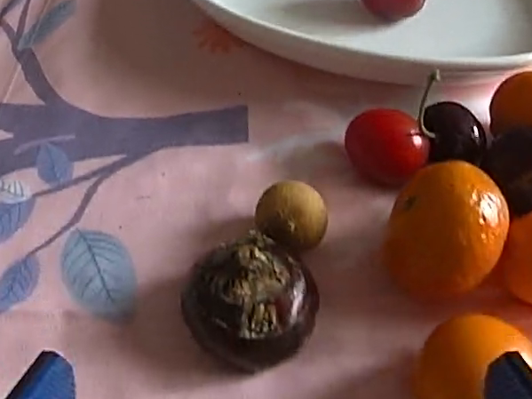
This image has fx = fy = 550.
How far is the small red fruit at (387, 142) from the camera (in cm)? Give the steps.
Real size ≈ 3.0 cm
Opposite edges: (357, 170), (415, 118)
Apparent size = √((415 − 357)² + (170 − 118)²) = 78 px
Depth = focal length × real size ÷ apparent size = 550 × 3.0 ÷ 78 = 21.2 cm
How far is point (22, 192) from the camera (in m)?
0.211
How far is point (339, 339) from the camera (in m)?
0.172
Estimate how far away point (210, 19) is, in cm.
28.2
